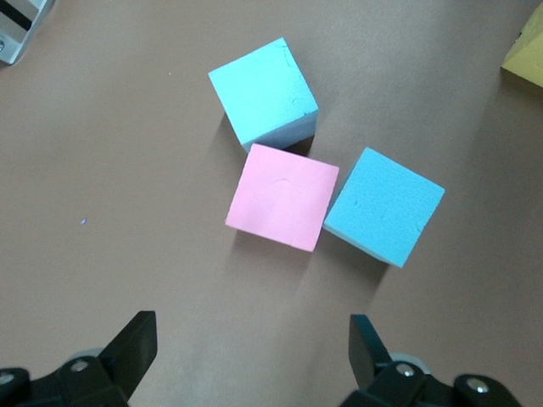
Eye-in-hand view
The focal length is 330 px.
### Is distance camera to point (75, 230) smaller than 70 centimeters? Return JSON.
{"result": true}

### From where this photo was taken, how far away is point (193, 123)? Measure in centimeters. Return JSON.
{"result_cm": 29.5}

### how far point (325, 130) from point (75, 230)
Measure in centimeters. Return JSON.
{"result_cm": 24.1}

